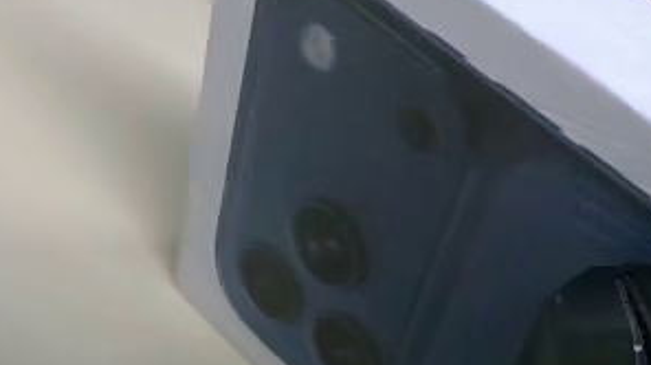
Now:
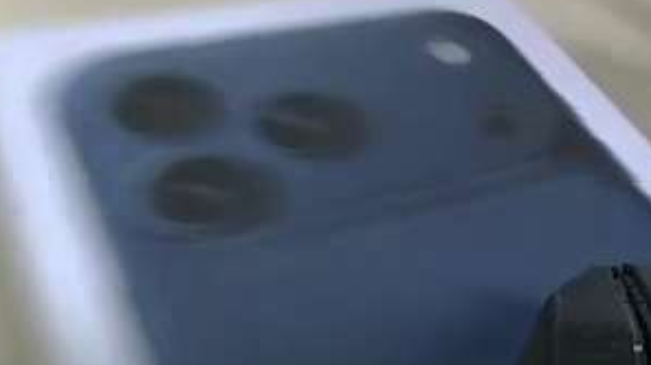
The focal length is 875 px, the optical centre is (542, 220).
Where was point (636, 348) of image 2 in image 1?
on the gripper
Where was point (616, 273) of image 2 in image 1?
on the gripper
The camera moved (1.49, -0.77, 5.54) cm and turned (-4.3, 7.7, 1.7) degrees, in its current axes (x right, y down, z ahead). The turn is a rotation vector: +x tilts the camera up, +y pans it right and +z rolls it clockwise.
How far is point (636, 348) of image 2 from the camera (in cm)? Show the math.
Same point in image 1: it moves with the camera, so can't triangulate
Depth ≈ 7.2 cm
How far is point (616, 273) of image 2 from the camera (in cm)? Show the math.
Same point in image 1: it moves with the camera, so can't triangulate
Depth ≈ 8.9 cm
